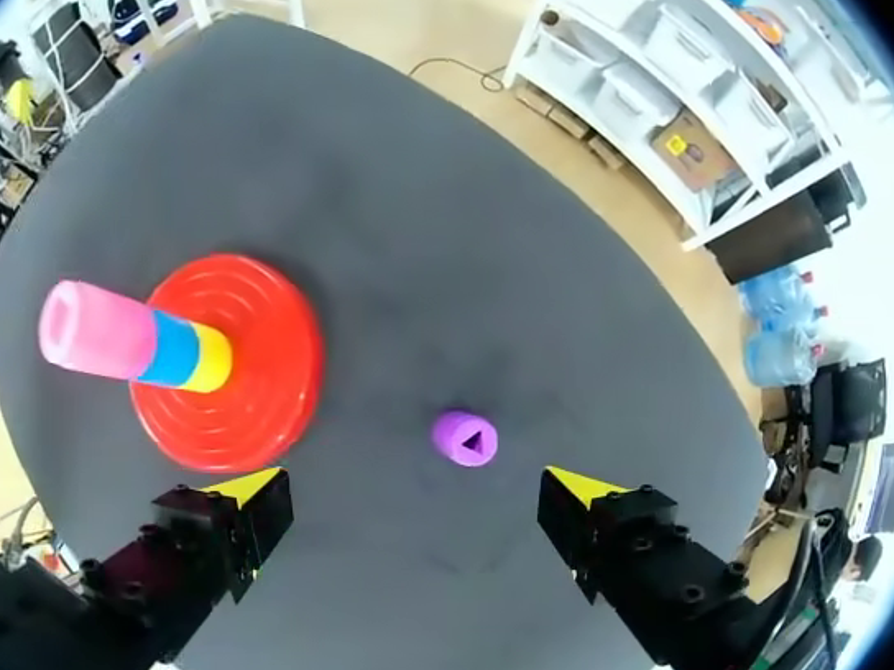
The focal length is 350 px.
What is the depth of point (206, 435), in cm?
21.3
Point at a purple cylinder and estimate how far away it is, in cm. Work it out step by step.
Position in the image: (467, 437)
Edge pixels: (465, 413), (465, 465)
Span in the image = 465 - 413 = 52 px
Real span ≈ 3.3 cm
Depth = focal length · real span / span in the image = 350 · 3.3 / 52 = 22.2 cm
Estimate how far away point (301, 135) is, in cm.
28.0
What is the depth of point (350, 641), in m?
0.221
